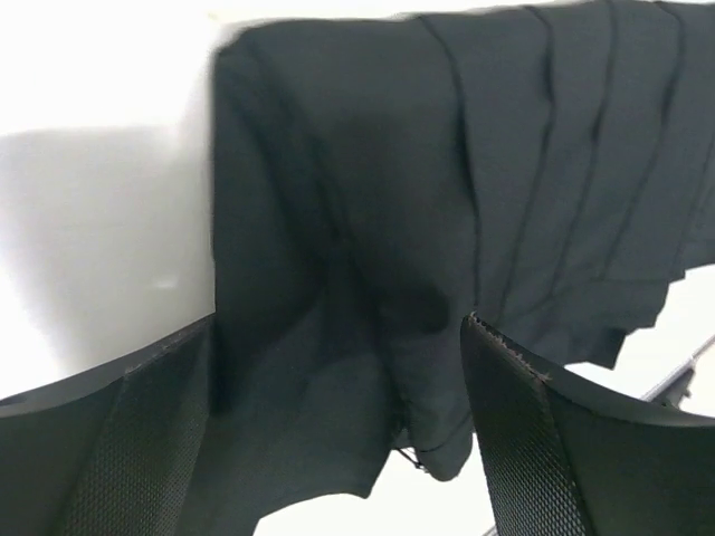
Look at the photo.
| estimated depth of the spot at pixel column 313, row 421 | 0.17 meters. |
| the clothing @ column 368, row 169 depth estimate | 0.13 meters. |
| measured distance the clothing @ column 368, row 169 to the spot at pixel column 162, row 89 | 0.06 meters. |
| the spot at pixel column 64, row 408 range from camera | 0.07 meters. |
